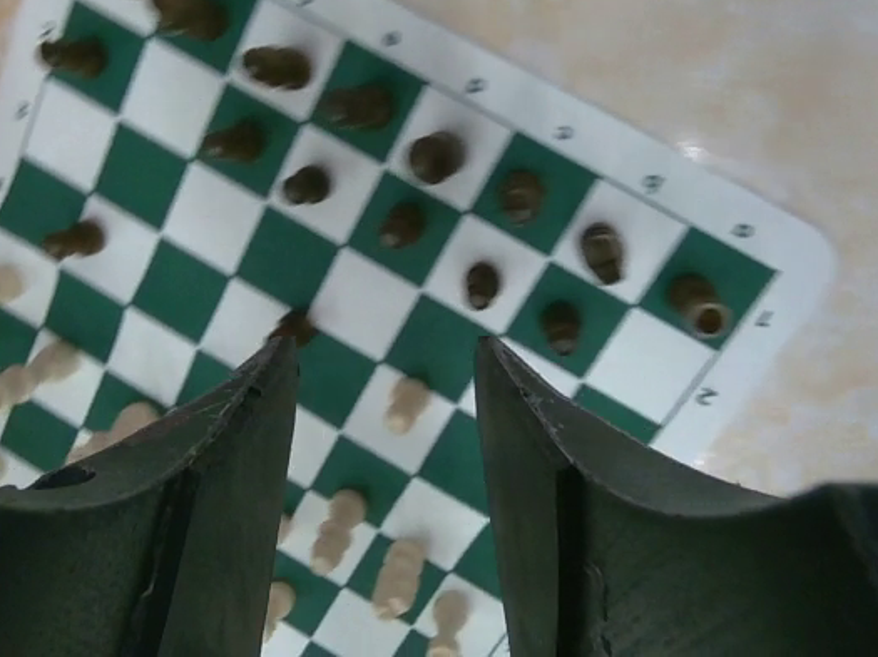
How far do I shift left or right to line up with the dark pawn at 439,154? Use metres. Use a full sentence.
I need to move sideways to line up with the dark pawn at 439,154, and the move is 0.016 metres to the right.
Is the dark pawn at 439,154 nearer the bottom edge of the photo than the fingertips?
No.
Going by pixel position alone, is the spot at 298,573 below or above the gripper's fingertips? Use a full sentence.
In the picture, the spot at 298,573 is below the gripper's fingertips.
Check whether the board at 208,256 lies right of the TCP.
No
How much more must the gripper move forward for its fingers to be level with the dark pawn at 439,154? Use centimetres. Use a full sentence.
The remaining forward travel before the fingers are even with the dark pawn at 439,154 is 8.3 centimetres.
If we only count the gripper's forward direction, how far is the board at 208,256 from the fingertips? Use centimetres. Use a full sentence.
The board at 208,256 lies ahead of the gripper tips, along the gripper axis, by 10.4 centimetres.
